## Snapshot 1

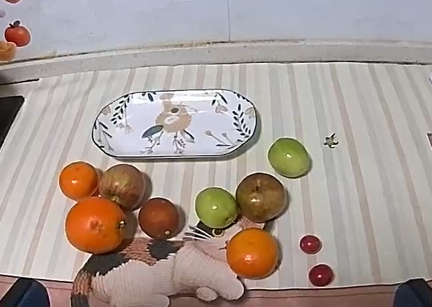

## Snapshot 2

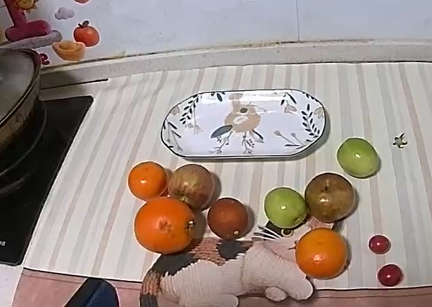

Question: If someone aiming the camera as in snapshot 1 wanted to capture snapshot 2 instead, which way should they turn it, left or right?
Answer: left

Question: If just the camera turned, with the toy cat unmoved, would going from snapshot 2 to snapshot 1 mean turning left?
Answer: no

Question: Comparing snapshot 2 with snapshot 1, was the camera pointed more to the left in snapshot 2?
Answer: yes

